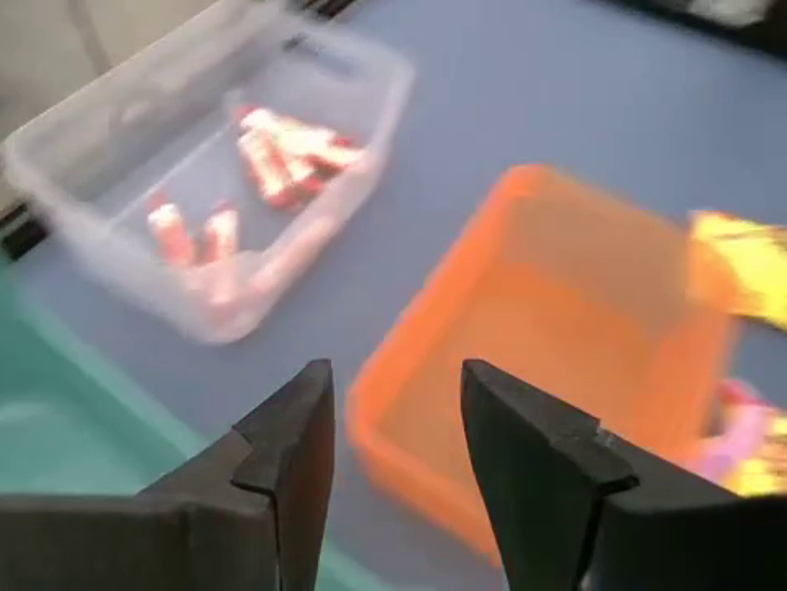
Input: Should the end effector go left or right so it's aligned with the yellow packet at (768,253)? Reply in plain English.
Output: To grasp the yellow packet at (768,253), the jaws have to slide right.
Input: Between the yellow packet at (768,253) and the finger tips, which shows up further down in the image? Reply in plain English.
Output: The finger tips are further down in the image.
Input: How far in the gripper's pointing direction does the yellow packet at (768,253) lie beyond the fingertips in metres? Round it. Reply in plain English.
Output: The approach depth from the fingertips to the yellow packet at (768,253) is about 0.23 m.
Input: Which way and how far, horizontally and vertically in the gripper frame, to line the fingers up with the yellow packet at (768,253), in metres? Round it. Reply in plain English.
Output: The alignment correction needed for the yellow packet at (768,253) in gripper coordinates is 0.26 m right and 0.03 m down.
